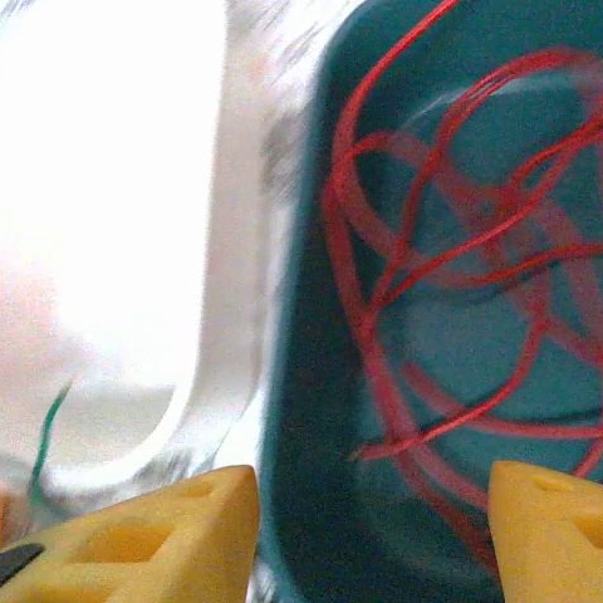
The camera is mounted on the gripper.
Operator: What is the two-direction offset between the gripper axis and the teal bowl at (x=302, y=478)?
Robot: left by 1.0 in, down by 2.5 in
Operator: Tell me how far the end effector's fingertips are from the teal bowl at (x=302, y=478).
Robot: 3.8 in
